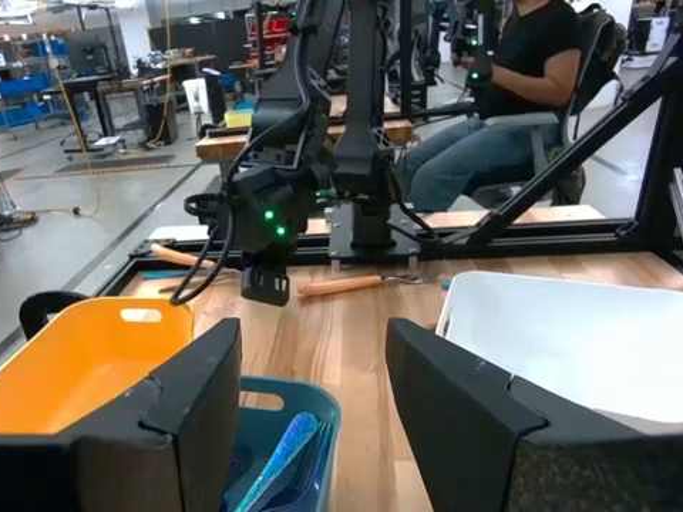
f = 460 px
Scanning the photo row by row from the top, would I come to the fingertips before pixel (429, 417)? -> yes
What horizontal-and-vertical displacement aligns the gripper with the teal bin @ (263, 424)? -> left: 2.1 cm, down: 18.4 cm
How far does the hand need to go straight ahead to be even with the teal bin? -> 19.3 cm
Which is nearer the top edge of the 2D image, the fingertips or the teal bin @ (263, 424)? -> the fingertips
